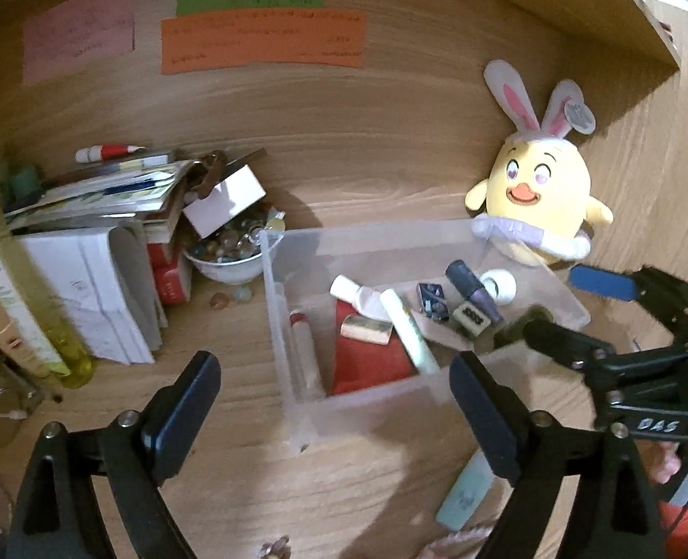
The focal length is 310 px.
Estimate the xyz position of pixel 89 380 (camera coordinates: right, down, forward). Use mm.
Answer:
(-229, 95, 197)

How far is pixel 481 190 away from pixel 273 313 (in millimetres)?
366

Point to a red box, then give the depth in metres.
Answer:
[370,362], 0.221 metres

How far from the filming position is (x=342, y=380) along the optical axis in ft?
0.665

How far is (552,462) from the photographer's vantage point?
5.2 centimetres

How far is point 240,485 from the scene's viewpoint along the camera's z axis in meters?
0.166

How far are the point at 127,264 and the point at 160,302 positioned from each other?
83 millimetres

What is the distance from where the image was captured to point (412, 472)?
184 millimetres

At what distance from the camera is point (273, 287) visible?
20.6 cm

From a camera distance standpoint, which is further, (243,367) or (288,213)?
(288,213)

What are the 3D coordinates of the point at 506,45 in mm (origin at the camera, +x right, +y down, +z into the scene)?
(223, -312, 283)

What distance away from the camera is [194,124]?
0.855 ft

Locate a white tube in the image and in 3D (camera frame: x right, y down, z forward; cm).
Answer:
[410, 332], at (5.5, 4.3, 24.8)

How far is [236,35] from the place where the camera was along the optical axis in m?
0.215

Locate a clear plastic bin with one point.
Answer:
(285, 327)

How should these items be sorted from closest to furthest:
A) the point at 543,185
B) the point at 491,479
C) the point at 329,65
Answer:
the point at 491,479 < the point at 329,65 < the point at 543,185

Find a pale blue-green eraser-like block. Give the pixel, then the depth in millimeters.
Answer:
(464, 495), 157 millimeters

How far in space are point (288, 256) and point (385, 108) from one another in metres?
0.207

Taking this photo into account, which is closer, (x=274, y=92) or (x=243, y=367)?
(x=243, y=367)

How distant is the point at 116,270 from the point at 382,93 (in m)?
0.315

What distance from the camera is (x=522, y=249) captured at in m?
0.284
